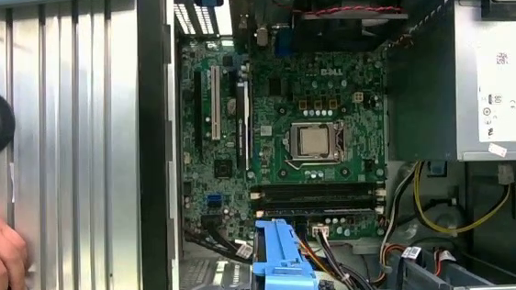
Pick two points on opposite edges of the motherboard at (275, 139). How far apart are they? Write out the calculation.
Physical size ~ 24.3 cm
Edges: (183, 139), (384, 139)
Size in the image = 384 - 183 = 201 px
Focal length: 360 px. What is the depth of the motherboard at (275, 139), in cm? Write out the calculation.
Distance from the camera = focal length * physical size / size in the image = 360 * 24.3 / 201 = 43.5 cm
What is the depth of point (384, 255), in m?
0.422
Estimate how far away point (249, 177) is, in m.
0.433
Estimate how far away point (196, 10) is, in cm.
35.1
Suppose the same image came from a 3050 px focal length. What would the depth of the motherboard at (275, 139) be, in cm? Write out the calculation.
Distance from the camera = focal length * physical size / size in the image = 3050 * 24.3 / 201 = 368.7 cm
